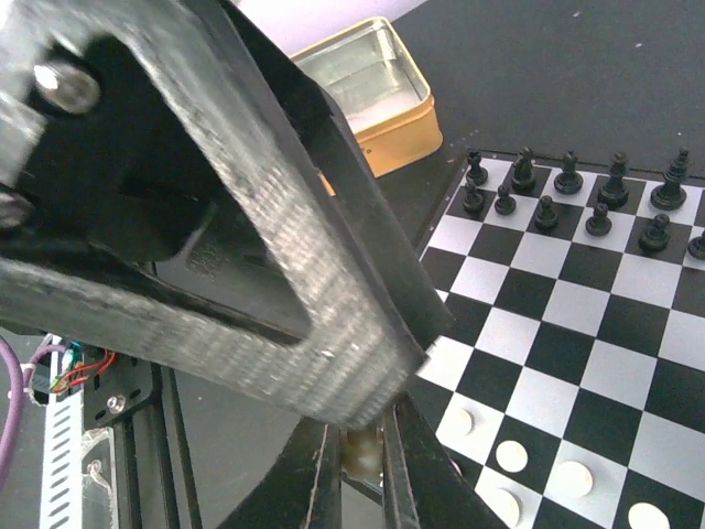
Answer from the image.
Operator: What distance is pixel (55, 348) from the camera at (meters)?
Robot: 0.436m.
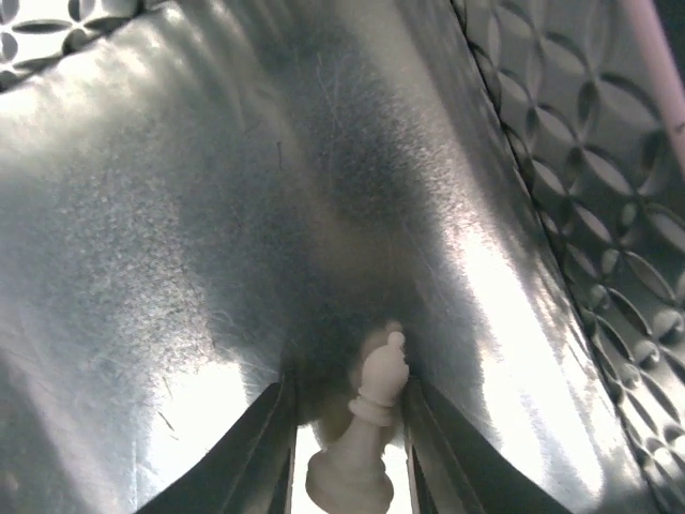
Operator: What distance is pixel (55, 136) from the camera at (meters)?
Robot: 0.090m.
